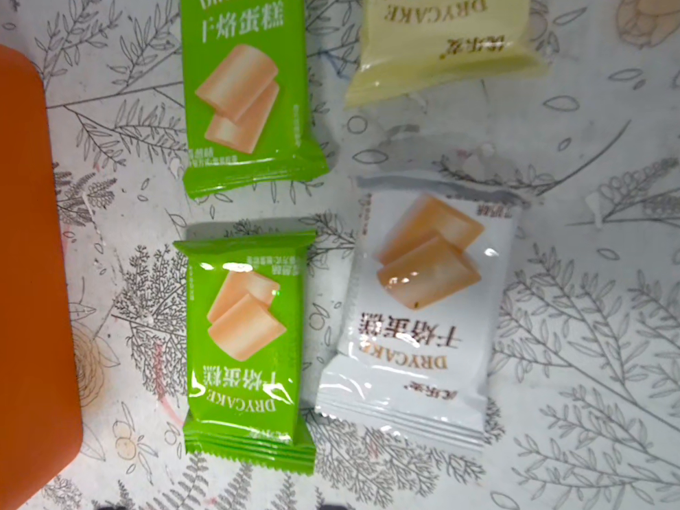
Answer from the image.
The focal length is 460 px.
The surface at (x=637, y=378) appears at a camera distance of 0.168 m.
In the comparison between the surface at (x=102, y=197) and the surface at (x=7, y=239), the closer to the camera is the surface at (x=7, y=239).
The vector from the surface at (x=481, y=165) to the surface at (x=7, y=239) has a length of 0.167 m.
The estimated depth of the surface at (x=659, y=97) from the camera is 0.158 m.
